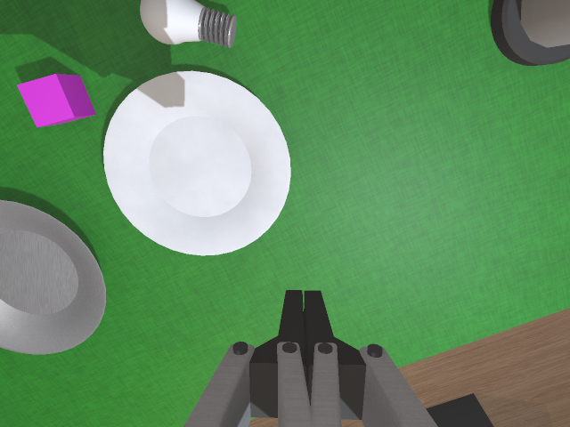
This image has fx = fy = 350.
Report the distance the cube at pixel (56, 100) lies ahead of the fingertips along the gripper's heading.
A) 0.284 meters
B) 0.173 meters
B

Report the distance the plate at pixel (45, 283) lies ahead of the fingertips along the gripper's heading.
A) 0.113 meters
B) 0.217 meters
B

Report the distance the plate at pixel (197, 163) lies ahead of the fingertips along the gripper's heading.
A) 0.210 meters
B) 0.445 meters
A

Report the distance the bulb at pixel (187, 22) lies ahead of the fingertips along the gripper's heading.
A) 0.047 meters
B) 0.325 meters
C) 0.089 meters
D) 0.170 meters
D

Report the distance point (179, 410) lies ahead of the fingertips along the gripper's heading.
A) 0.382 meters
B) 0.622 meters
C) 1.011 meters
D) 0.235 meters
D

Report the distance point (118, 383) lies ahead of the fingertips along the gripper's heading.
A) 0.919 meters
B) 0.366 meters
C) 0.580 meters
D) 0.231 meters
D

